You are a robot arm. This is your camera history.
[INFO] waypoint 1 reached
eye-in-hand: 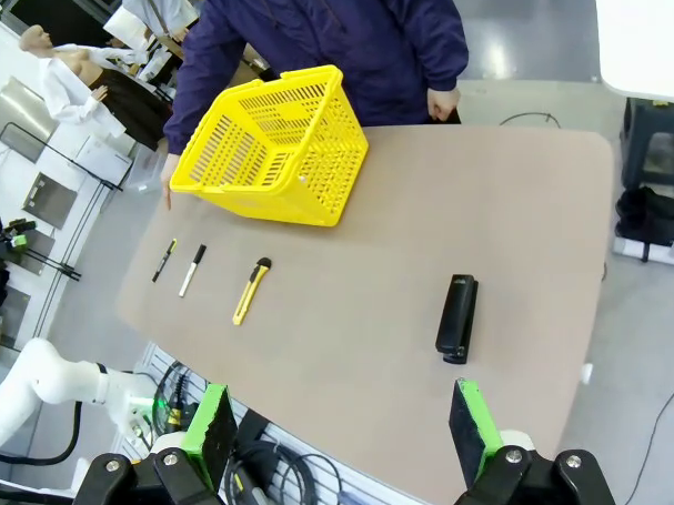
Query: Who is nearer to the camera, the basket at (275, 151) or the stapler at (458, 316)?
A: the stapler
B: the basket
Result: A: the stapler
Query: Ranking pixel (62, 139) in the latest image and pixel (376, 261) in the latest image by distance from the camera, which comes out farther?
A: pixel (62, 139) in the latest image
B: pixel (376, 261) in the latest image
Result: A: pixel (62, 139) in the latest image
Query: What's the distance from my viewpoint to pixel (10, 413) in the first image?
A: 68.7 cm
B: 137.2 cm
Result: A: 68.7 cm
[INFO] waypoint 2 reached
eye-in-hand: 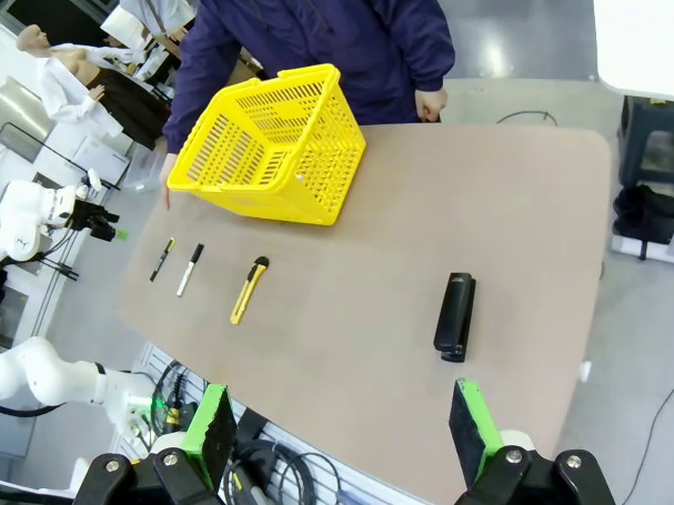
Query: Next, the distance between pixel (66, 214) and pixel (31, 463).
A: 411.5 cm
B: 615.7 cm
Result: A: 411.5 cm
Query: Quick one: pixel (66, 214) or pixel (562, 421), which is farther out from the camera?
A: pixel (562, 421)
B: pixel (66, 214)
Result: B: pixel (66, 214)
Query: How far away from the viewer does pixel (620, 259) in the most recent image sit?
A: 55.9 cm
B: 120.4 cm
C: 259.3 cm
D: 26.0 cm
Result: B: 120.4 cm
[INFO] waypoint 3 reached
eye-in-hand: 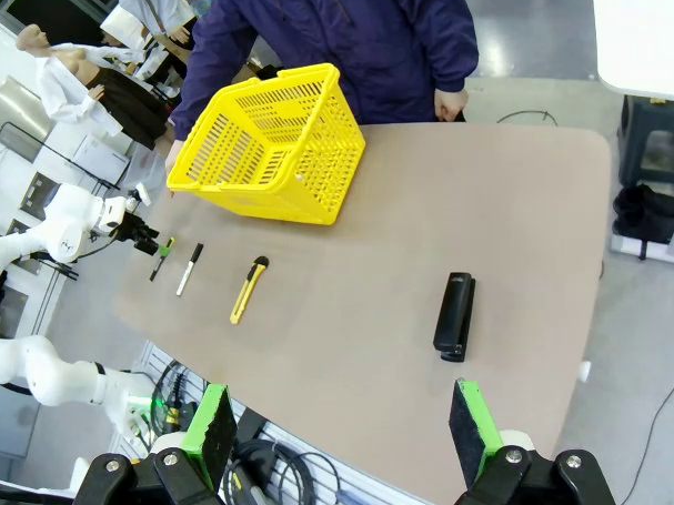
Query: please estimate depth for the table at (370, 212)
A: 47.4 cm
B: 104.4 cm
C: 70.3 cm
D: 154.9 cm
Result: C: 70.3 cm
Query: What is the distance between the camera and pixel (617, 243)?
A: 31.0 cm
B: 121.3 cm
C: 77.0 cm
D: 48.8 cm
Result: B: 121.3 cm
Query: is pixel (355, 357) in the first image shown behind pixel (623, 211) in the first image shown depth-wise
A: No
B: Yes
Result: A: No
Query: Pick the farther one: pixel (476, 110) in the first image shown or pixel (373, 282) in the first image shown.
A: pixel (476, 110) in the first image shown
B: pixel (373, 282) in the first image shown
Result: A: pixel (476, 110) in the first image shown
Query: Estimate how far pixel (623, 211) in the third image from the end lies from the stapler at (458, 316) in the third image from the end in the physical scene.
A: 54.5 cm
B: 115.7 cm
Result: B: 115.7 cm
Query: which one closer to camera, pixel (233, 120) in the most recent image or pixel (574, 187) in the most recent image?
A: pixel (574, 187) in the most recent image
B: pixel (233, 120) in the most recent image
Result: A: pixel (574, 187) in the most recent image
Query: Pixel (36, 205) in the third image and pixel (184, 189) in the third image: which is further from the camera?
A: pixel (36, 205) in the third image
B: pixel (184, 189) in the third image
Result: A: pixel (36, 205) in the third image
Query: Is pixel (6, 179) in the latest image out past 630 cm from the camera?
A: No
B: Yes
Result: A: No
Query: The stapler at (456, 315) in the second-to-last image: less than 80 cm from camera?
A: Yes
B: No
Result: A: Yes
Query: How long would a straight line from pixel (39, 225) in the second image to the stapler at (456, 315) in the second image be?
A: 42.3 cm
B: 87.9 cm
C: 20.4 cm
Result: B: 87.9 cm
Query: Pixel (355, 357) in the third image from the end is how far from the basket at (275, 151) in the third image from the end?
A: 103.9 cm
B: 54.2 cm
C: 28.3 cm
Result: B: 54.2 cm
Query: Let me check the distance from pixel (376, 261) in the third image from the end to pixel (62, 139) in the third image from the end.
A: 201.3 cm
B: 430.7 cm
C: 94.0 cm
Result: B: 430.7 cm
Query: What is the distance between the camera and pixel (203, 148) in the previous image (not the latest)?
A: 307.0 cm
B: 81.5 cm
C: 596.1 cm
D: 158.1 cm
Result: B: 81.5 cm
